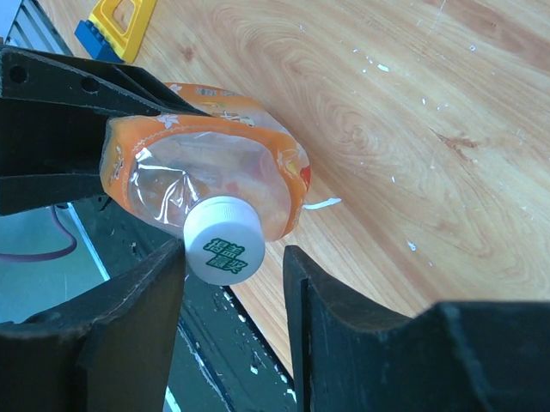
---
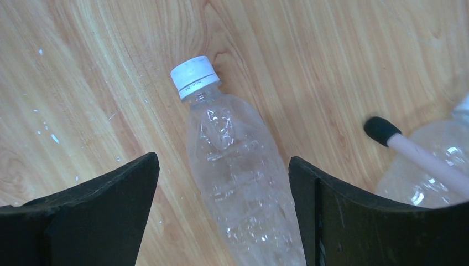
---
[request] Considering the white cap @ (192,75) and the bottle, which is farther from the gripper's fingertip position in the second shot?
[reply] white cap
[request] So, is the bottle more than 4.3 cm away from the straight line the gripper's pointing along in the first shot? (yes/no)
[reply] No
